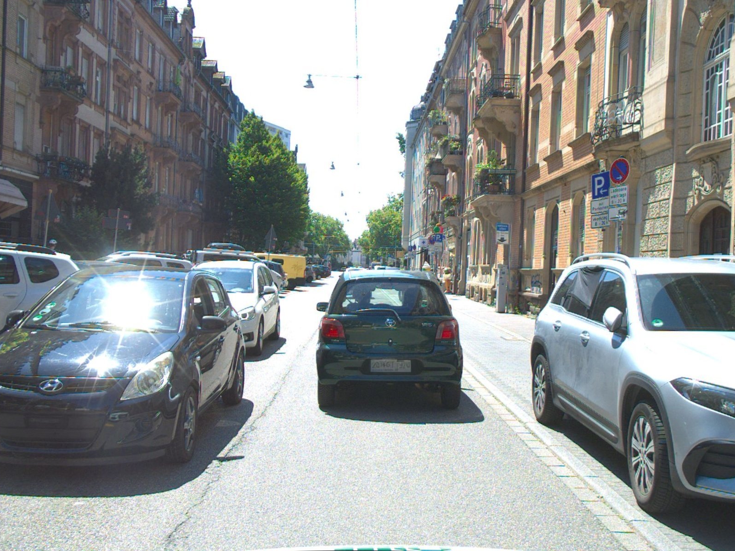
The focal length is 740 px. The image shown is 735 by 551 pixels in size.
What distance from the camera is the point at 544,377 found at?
7712 mm

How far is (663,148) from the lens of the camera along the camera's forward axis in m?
14.9

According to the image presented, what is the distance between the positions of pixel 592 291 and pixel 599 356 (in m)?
0.93

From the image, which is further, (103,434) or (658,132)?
(658,132)

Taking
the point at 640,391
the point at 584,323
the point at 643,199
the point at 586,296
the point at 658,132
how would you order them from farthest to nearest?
the point at 643,199, the point at 658,132, the point at 586,296, the point at 584,323, the point at 640,391

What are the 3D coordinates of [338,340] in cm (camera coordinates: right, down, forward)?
(-30, 65, 784)

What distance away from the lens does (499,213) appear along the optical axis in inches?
1123

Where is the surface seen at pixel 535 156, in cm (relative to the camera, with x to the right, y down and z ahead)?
(607, -409, 2687)

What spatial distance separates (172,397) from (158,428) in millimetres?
329

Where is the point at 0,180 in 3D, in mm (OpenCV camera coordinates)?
(-13645, -3374, 27318)

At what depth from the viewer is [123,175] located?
34.0 meters

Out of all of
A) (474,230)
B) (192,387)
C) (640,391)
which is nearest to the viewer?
(640,391)

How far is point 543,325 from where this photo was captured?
25.7 ft

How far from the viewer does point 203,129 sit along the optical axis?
64149mm

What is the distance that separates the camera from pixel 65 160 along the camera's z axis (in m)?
31.5

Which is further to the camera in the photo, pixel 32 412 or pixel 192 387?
pixel 192 387

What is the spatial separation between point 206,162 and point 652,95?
179 feet

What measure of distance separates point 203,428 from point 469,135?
37.9 m

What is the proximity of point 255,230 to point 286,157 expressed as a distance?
664 centimetres

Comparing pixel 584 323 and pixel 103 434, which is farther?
pixel 584 323

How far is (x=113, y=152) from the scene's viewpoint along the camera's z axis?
35.0 m

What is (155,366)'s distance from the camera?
5713 mm

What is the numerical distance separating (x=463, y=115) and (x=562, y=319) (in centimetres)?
4021
